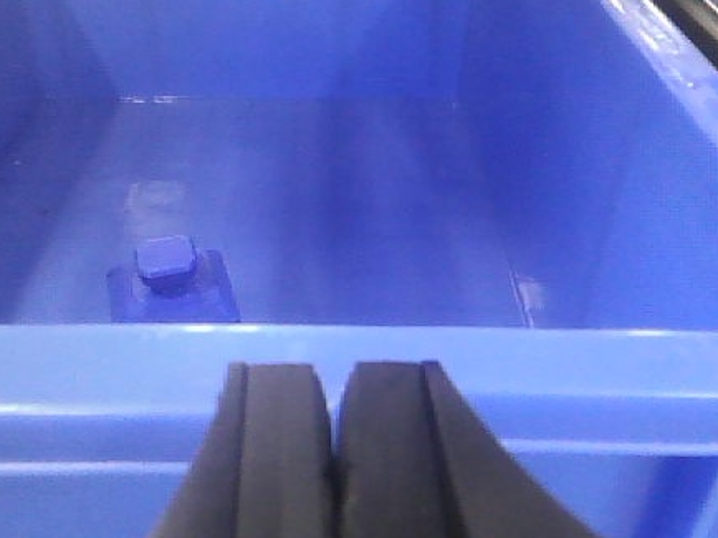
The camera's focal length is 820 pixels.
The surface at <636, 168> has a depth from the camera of 27.2 cm.
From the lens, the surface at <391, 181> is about 49.9 cm away.
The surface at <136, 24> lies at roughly 55.1 cm from the camera.
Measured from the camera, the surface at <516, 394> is 13.8 cm away.
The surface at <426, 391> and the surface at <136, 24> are 51.1 cm apart.
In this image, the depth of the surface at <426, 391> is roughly 10.2 cm.
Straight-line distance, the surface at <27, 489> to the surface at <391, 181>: 35.8 cm.
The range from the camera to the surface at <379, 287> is 42.0 cm.
